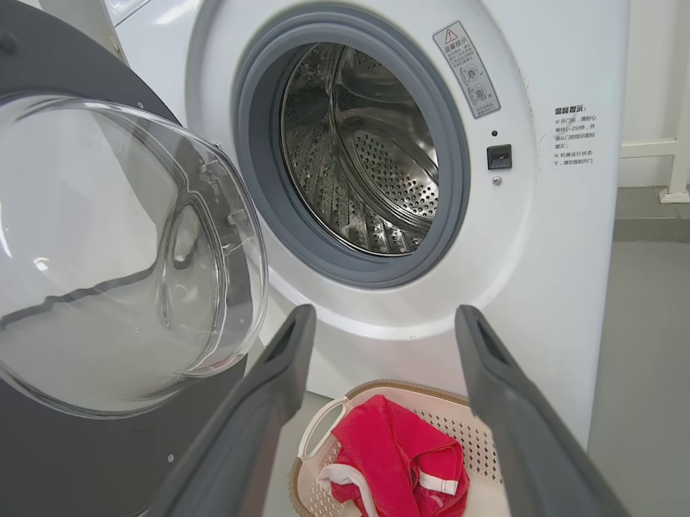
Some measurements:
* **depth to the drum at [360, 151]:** 739 mm
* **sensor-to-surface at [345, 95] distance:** 701 mm
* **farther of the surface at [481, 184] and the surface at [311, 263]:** The surface at [311, 263]
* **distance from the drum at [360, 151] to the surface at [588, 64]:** 524 mm
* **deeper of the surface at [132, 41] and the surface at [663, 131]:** The surface at [663, 131]
